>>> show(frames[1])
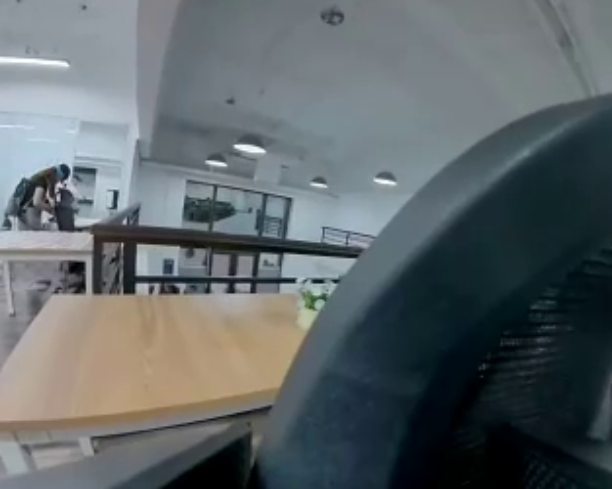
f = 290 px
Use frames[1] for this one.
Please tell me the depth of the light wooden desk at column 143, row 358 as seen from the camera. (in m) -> 0.72
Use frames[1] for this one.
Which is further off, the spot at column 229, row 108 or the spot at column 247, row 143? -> spot at column 229, row 108
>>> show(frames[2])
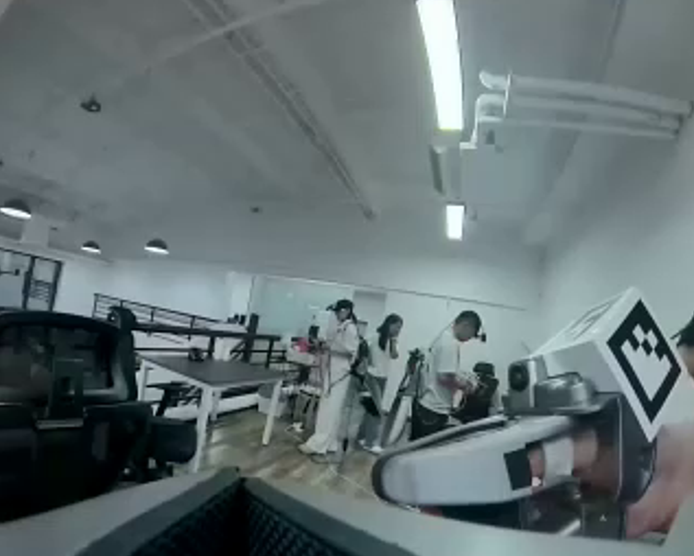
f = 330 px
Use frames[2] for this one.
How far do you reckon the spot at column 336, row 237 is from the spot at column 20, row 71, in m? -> 5.25
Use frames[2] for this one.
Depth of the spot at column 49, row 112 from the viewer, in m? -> 2.97
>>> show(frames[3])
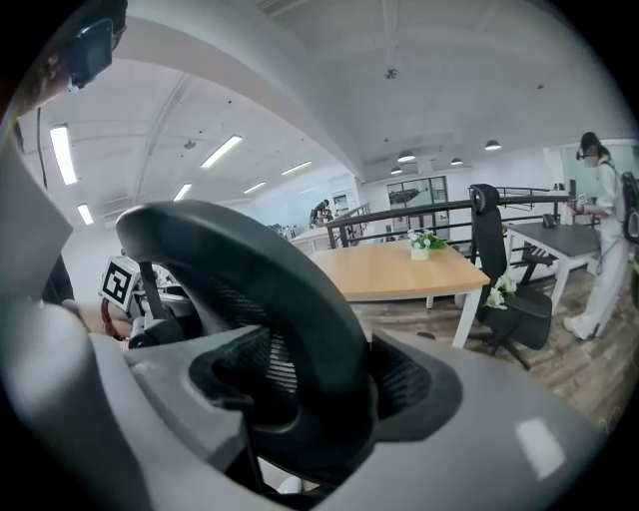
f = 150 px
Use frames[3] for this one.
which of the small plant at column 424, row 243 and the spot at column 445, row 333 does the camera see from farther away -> spot at column 445, row 333
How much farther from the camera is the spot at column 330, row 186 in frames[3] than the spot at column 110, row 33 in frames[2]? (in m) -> 3.39
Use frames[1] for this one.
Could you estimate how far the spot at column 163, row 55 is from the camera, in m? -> 1.96
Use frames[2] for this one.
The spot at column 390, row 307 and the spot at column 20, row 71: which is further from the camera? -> spot at column 390, row 307
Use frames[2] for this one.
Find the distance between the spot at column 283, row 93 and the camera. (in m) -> 2.92
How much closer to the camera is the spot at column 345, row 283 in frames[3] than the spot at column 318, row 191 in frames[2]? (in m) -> 4.73
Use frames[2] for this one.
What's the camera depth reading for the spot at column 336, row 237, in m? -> 6.01
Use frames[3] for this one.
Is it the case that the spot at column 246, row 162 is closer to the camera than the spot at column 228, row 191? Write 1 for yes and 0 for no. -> 1
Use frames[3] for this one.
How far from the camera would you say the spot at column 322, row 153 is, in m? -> 5.05
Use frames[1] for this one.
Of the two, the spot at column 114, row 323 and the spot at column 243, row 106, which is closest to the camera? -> spot at column 114, row 323
